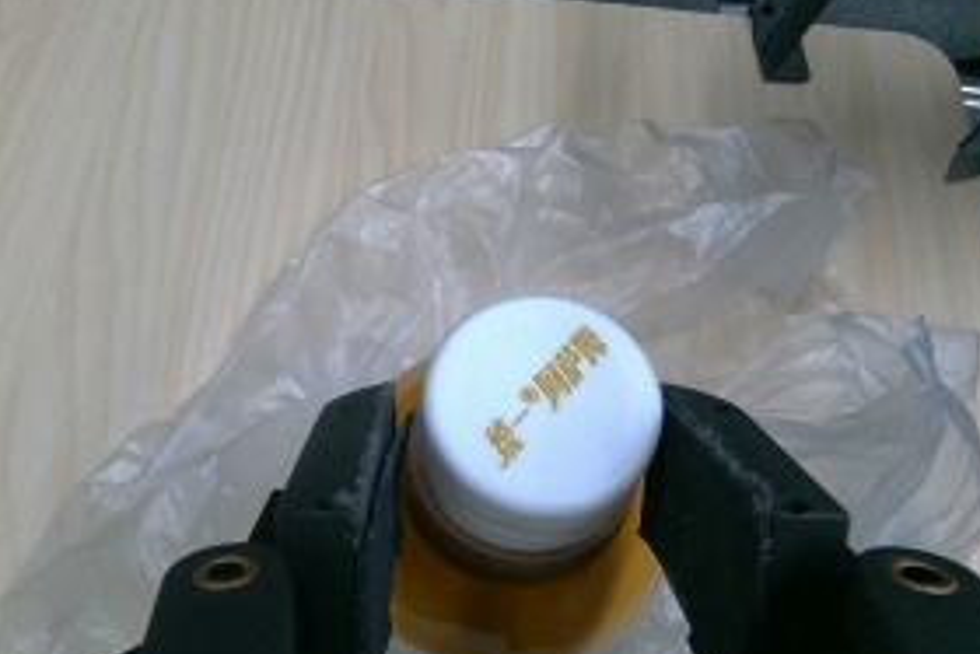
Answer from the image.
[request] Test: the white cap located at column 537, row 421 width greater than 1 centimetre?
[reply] Yep
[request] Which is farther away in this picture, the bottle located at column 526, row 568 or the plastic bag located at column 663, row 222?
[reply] plastic bag
